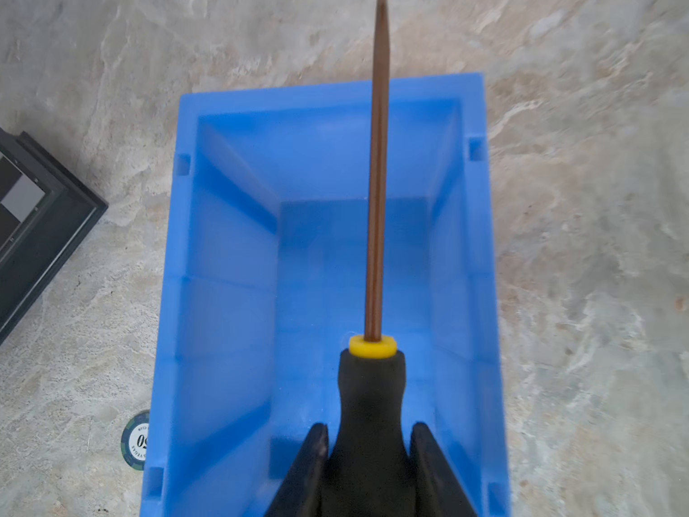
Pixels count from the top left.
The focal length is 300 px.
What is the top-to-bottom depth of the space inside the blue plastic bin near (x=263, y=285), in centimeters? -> 11
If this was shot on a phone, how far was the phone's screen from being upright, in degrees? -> 76
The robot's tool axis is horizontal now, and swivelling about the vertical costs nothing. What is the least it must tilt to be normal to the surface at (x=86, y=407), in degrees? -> 90
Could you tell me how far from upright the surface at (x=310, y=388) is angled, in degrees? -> 87
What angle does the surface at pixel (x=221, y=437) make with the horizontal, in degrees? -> 89
